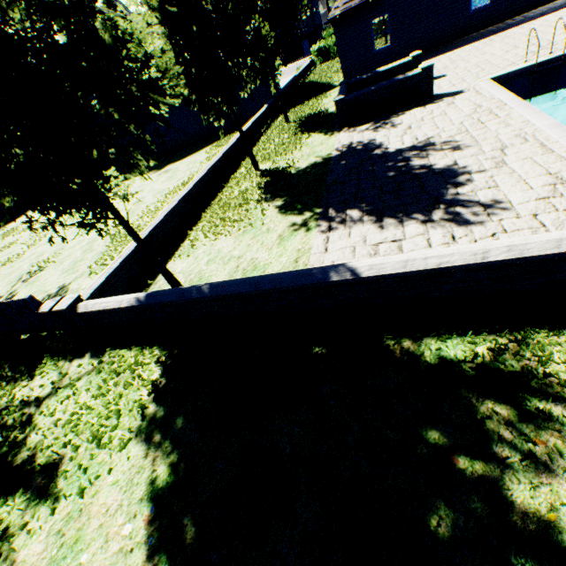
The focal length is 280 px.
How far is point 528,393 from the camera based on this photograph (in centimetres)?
283

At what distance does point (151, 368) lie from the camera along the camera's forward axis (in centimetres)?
513

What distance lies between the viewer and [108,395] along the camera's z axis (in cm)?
505

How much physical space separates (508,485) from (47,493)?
5.67 m

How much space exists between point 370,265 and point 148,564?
4.21 m

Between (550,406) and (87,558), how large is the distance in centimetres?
521

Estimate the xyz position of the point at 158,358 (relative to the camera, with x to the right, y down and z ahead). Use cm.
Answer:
(-231, 140, 525)

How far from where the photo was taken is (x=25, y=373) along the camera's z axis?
6.50 m

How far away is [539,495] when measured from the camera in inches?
92.1

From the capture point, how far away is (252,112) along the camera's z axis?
21312mm

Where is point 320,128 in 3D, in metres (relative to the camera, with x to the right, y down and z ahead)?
(1.72, -7.06, 12.95)

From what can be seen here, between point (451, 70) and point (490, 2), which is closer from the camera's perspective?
point (451, 70)

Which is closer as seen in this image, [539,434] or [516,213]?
[539,434]

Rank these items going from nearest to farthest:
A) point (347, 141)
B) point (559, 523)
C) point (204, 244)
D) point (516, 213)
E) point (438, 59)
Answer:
point (559, 523) → point (516, 213) → point (204, 244) → point (347, 141) → point (438, 59)

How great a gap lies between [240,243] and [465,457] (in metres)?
6.20

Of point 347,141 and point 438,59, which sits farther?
point 438,59

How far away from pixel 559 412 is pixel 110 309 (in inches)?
272

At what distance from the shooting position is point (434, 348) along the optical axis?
357 cm

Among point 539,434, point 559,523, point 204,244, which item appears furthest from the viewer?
point 204,244

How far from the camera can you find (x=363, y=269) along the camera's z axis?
386cm

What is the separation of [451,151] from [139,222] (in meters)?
11.7

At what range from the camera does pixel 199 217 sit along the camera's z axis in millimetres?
9914

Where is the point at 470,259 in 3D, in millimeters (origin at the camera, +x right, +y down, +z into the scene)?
(2226, -279, 3367)
